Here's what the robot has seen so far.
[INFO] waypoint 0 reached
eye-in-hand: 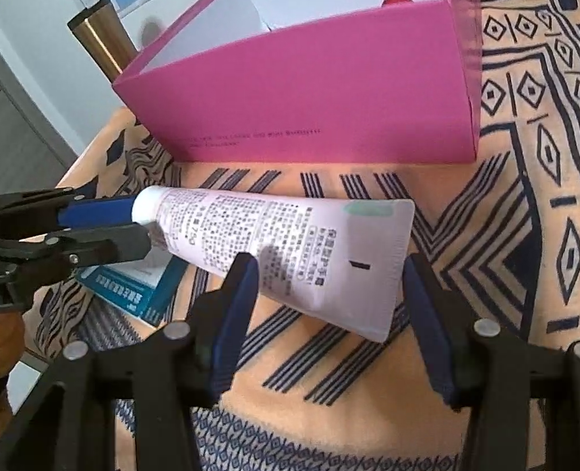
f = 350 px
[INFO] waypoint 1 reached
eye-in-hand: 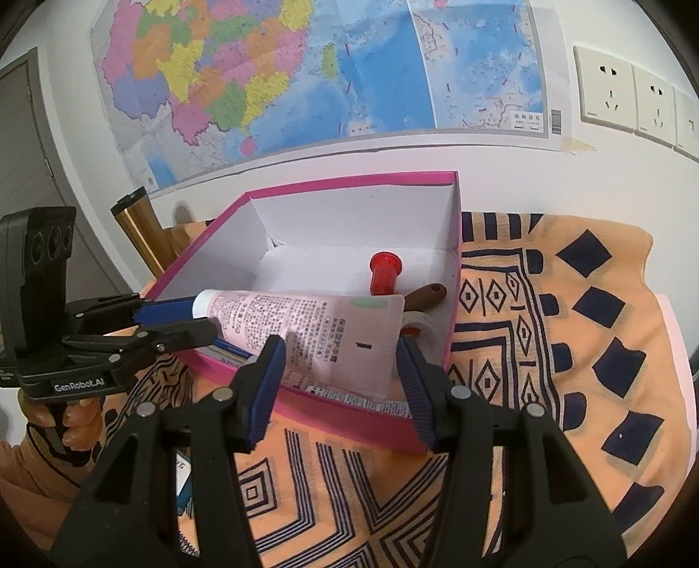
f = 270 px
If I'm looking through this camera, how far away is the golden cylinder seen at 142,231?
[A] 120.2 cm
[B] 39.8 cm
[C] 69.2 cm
[B] 39.8 cm
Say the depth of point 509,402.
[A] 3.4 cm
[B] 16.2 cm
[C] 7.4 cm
[B] 16.2 cm
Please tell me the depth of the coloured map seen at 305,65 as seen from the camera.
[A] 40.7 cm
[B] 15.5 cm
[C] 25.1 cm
[C] 25.1 cm
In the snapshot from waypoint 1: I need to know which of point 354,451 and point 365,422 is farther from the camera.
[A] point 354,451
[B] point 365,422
[A] point 354,451
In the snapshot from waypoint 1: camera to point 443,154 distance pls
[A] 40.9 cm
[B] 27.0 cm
[B] 27.0 cm
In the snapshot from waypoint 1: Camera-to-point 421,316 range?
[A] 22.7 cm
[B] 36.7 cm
[A] 22.7 cm
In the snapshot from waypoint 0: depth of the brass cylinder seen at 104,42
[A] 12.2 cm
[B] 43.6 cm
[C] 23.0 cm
[B] 43.6 cm
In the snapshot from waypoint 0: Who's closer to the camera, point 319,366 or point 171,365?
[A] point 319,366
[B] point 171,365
[B] point 171,365
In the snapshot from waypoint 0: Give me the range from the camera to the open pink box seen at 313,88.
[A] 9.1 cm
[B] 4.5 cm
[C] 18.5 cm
[C] 18.5 cm
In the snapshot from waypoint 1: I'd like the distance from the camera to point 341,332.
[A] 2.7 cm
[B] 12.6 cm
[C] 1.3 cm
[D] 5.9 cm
[B] 12.6 cm
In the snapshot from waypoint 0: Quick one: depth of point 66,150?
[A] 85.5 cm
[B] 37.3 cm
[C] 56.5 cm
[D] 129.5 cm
[D] 129.5 cm
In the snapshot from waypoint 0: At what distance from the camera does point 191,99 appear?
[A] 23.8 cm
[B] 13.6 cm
[A] 23.8 cm
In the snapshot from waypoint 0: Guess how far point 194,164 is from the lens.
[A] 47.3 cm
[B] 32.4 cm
[B] 32.4 cm
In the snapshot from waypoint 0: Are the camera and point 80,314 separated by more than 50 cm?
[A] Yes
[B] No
[B] No
